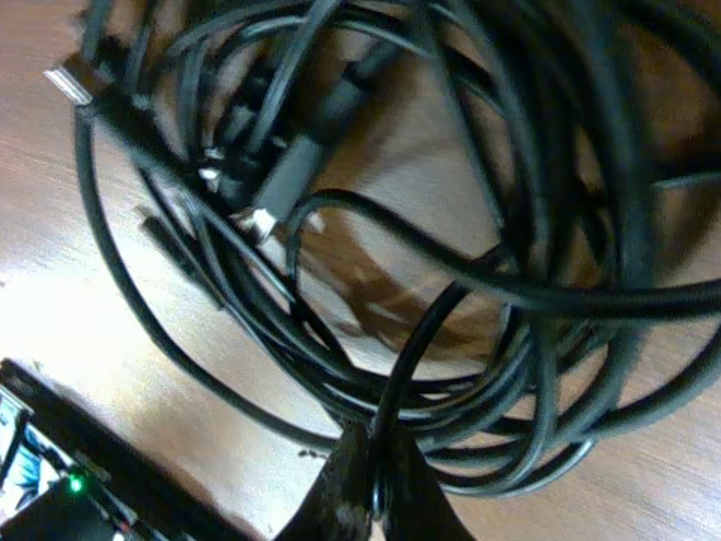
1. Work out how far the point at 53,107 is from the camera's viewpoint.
0.173 m
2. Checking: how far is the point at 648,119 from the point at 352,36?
0.053 m
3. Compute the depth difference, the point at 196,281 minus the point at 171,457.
-0.159 m
